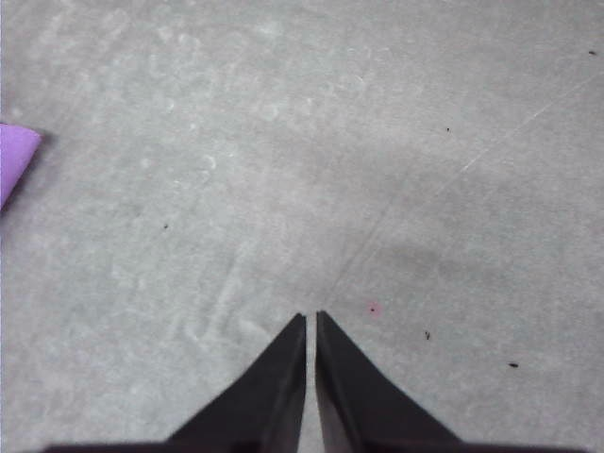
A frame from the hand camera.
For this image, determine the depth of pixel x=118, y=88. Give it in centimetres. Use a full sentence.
Pixel x=118, y=88 lies at roughly 35.4cm from the camera.
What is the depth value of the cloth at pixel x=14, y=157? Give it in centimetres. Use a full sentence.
The distance between the lens and the cloth at pixel x=14, y=157 is 32.1cm.
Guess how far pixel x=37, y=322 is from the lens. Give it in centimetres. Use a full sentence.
The z-distance from the camera to pixel x=37, y=322 is 29.3cm.
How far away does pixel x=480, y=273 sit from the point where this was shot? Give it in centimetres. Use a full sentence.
Measured from the camera, pixel x=480, y=273 is 28.3cm away.
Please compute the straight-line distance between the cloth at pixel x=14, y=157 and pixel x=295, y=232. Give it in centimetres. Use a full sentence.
As the crow flies, the cloth at pixel x=14, y=157 to pixel x=295, y=232 is 22.0cm.
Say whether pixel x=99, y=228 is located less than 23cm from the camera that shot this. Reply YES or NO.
NO
